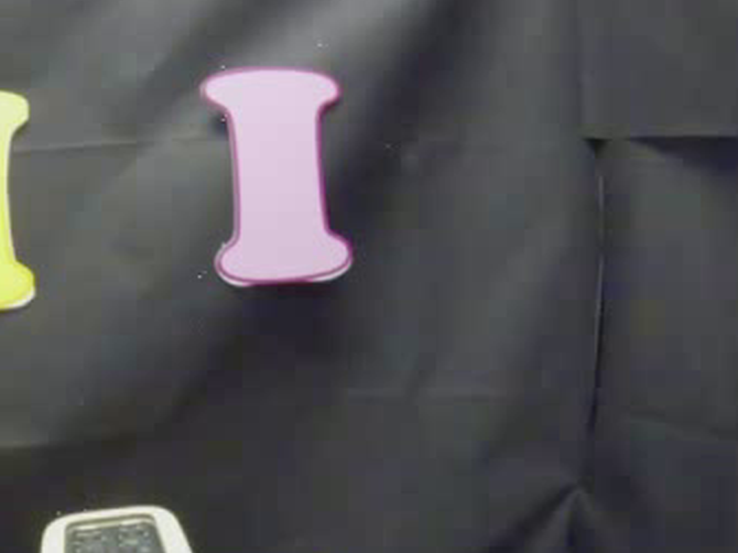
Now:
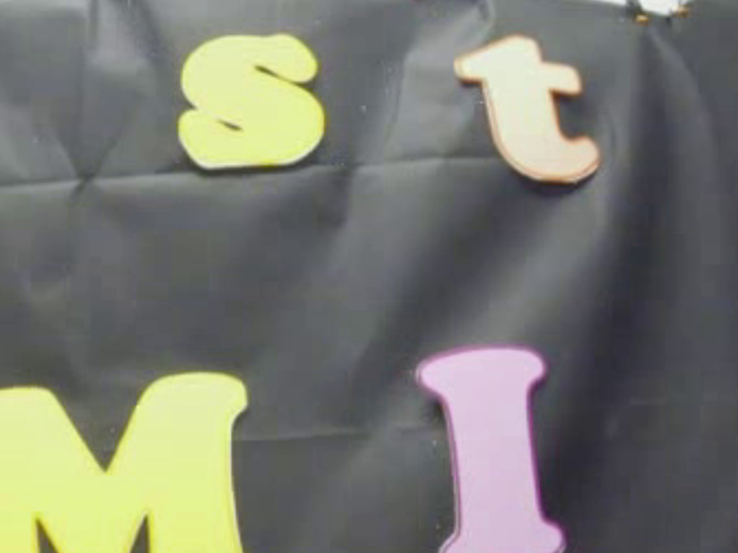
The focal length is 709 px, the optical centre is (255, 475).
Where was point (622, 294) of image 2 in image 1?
[431, 41]
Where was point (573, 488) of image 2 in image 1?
[364, 208]
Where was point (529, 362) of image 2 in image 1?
[322, 85]
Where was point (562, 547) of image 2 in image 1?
[349, 262]
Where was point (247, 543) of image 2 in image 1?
[19, 247]
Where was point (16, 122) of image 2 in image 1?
out of view
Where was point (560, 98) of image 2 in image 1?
out of view
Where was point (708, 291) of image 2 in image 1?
[529, 53]
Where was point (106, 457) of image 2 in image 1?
out of view
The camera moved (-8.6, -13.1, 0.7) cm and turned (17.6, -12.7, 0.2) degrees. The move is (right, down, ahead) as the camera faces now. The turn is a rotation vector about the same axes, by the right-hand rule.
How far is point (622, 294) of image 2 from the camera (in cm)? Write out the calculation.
In image 1: (431, 41)
Lens distortion: too large to triangulate
Depth ≈ 84.6 cm
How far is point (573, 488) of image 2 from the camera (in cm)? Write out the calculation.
In image 1: (364, 208)
Lens distortion: too large to triangulate
Depth ≈ 84.1 cm
